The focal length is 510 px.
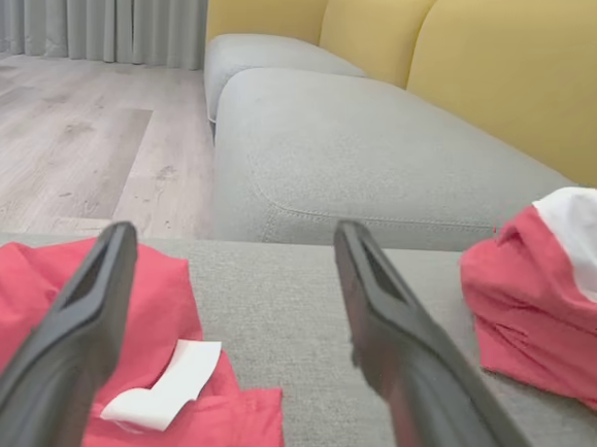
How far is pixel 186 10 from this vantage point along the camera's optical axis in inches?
129.62

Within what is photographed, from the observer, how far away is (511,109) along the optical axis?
1.136 m

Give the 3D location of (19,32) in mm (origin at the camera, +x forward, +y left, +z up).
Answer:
(3119, 1874, 1290)

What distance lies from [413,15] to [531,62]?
65.1 centimetres

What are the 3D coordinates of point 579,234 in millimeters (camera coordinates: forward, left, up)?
(280, -145, -5)

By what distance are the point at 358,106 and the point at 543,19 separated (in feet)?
1.350

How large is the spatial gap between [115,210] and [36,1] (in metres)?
2.629

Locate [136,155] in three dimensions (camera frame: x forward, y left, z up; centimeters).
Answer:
(166.3, 55.1, 23.3)

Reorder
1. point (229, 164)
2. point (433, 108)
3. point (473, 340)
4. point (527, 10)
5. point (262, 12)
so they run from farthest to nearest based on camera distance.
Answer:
point (262, 12)
point (433, 108)
point (527, 10)
point (229, 164)
point (473, 340)

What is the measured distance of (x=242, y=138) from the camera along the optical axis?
88.8 centimetres

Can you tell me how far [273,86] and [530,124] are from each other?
558mm

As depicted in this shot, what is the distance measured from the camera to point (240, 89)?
4.175 ft

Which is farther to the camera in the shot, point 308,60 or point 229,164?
point 308,60

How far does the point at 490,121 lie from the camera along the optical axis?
1.203 metres

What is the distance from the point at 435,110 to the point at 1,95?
191.9 cm

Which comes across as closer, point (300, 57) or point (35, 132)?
point (35, 132)

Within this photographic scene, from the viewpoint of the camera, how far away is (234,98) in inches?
48.63

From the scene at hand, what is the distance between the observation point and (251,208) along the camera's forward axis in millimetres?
652

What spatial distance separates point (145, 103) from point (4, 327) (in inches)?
90.91

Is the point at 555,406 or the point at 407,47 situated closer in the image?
the point at 555,406

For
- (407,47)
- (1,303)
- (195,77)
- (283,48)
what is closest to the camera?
(1,303)

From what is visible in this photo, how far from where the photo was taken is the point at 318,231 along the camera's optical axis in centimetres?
61.8

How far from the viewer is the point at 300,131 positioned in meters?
0.844
